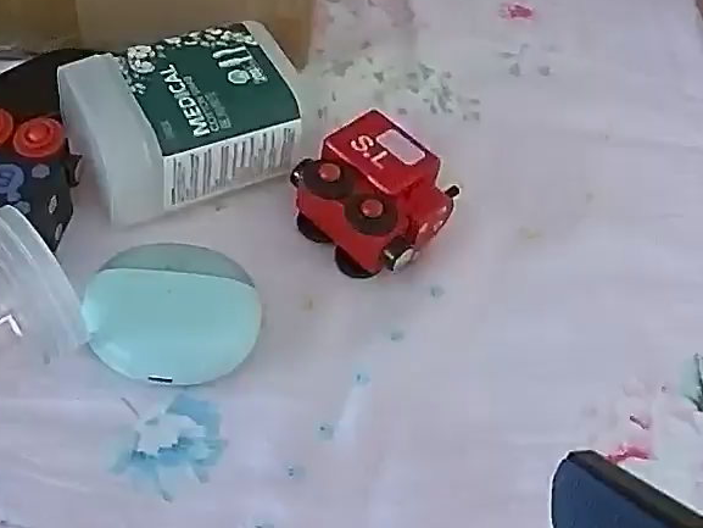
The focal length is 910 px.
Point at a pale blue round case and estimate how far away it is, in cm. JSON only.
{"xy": [168, 311], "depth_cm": 29.4}
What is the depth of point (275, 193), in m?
0.351
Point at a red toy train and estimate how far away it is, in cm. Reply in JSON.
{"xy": [370, 195], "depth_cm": 31.8}
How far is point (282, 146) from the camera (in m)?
0.333
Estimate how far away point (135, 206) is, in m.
0.323
